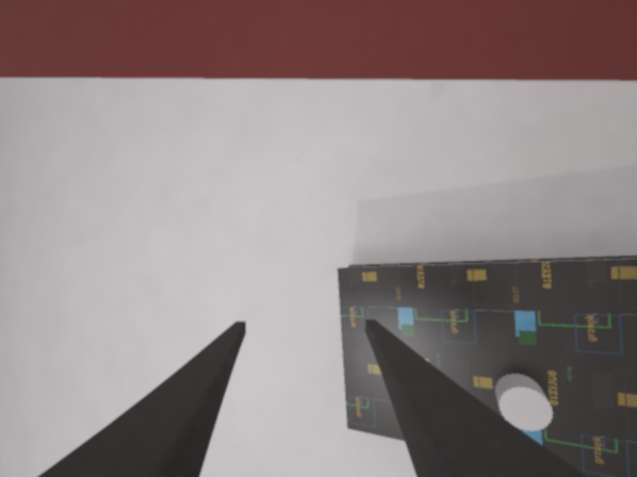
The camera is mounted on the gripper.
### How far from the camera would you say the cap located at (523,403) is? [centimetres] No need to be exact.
roughly 16 centimetres

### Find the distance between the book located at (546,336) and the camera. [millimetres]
roughly 175 millimetres

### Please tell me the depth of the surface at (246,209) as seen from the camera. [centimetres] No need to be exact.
roughly 29 centimetres

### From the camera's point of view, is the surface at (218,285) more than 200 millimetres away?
yes

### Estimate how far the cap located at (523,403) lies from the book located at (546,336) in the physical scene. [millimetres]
roughly 38 millimetres

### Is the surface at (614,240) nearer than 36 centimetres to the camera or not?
yes

